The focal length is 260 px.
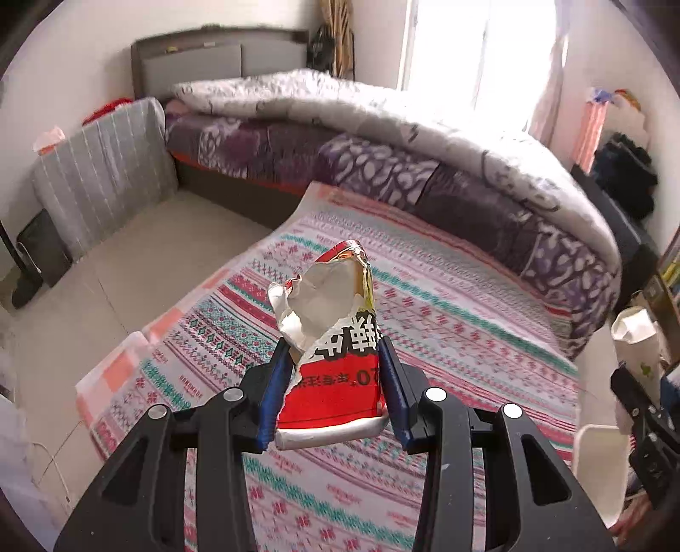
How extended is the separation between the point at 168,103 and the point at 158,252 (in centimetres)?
91.9

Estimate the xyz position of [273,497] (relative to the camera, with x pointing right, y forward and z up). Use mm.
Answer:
(-62, 192, -218)

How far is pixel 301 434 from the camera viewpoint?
8.0 cm

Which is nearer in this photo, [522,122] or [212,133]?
[212,133]

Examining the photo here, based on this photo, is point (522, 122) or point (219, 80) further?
point (522, 122)

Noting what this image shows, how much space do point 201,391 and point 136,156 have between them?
111.2 centimetres

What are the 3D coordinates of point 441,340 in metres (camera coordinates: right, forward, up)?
(0.144, 0.328, -0.080)

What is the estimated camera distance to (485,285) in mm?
398

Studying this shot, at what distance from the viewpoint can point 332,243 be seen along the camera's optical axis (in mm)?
431

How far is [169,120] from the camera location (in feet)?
2.873

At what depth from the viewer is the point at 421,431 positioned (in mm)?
64

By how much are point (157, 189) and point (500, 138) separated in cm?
156.0

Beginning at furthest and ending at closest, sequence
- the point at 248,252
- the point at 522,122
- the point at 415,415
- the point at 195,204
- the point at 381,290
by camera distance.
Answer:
the point at 522,122 > the point at 195,204 > the point at 248,252 > the point at 381,290 > the point at 415,415

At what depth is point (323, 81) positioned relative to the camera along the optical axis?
1.416 m

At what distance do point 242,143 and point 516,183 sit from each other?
2.461ft

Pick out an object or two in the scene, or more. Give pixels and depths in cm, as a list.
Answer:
- patterned mat (425, 323): 34.2 cm
- bed (383, 140): 57.4 cm

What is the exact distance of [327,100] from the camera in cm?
63.0

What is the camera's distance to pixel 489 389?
0.279 meters
